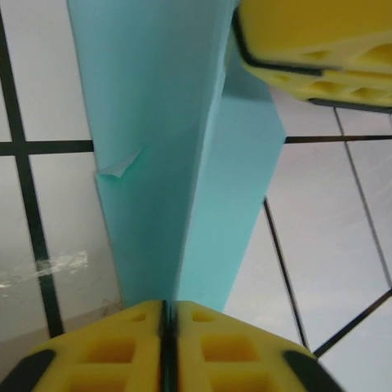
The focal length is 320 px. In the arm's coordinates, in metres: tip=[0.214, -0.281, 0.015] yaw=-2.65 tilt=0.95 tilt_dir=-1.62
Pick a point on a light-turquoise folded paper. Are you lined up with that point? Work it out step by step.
Light-turquoise folded paper: at (149, 122)
Going straight down, the gripper lands at: (151, 314)
Gap right in the image ≈ -0.003 m
Gap up in the image ≈ 0.066 m
Image right, in the arm's axes = (cos(yaw), sin(yaw)) = (cos(-2.65), sin(-2.65)) = (-0.882, -0.472)
Image up, in the arm's axes = (-sin(yaw), cos(yaw)) = (0.472, -0.882)
Move = gap right × image right + gap up × image up = -0.003 × (-0.882, -0.472) + 0.066 × (0.472, -0.882) = (0.034, -0.057) m
Target = tip + move = (0.214, -0.281) + (0.034, -0.057) = (0.248, -0.338) m
Length of the move = √(0.034² + (-0.057)²) = 0.066 m
Lined up (within 0.02 m)? 0.066 ≥ 0.02, so no
